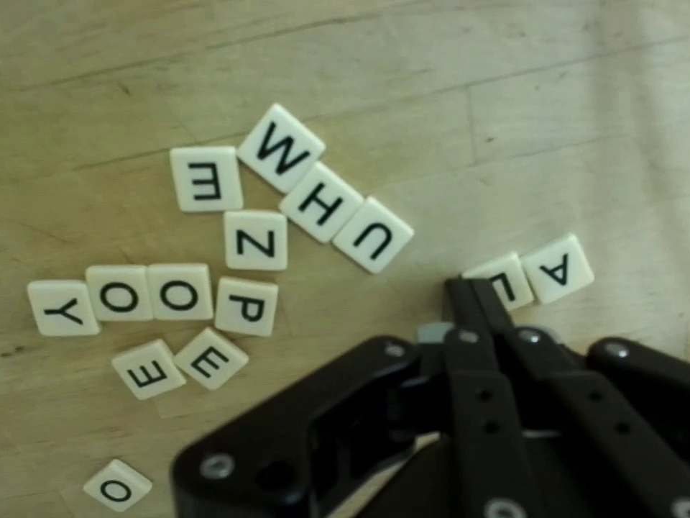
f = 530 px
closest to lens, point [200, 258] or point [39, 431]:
point [200, 258]
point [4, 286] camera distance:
17.4 cm
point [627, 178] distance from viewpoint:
15.7 cm
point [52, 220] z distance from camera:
16.4 cm
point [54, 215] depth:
16.3 cm
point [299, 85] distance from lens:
14.7 cm
